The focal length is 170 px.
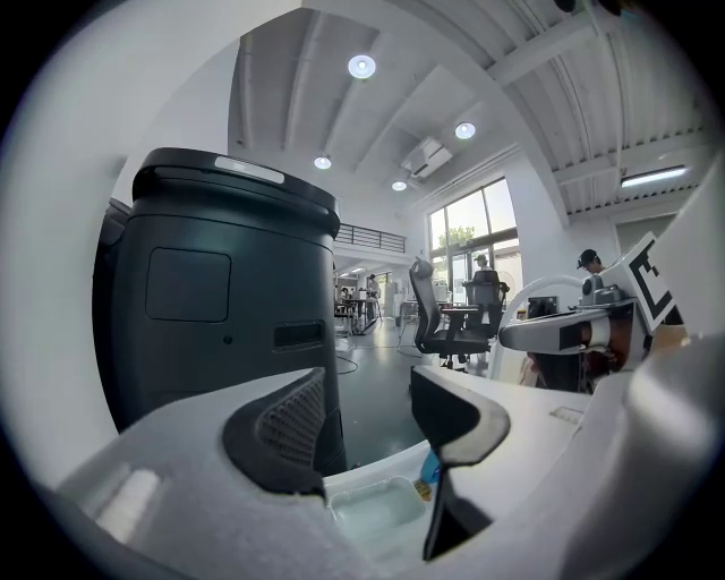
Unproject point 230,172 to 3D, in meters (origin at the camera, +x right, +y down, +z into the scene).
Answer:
(-0.225, -0.187, 0.211)

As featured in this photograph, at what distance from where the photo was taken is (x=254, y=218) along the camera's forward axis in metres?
0.289

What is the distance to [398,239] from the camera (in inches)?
263.38

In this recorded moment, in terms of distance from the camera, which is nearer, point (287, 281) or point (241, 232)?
point (241, 232)

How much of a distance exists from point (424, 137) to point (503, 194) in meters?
2.680

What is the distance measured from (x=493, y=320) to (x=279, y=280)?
7.712 ft

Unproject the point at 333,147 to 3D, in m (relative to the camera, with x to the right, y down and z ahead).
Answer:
(-0.980, -4.241, 4.425)

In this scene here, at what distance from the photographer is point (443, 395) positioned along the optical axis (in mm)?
61

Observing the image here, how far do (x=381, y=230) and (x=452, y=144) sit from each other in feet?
12.366

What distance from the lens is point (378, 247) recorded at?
254.17 inches

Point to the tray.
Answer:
[380,511]

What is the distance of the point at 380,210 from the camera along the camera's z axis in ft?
20.113

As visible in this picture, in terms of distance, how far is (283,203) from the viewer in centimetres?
31.3

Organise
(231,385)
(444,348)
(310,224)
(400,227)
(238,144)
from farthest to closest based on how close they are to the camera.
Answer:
1. (400,227)
2. (238,144)
3. (444,348)
4. (310,224)
5. (231,385)

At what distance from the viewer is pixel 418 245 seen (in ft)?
20.817

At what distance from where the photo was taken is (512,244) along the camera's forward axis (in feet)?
11.234

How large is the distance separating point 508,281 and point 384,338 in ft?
11.017

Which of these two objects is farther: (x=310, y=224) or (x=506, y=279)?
(x=506, y=279)
